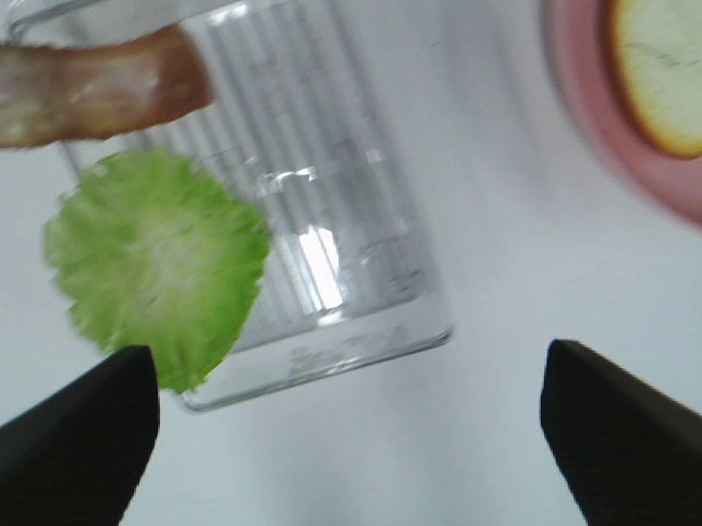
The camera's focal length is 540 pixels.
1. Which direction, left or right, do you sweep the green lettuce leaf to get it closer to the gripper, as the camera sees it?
right
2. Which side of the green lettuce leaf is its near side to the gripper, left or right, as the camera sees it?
right
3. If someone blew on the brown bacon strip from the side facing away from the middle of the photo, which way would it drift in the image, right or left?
right
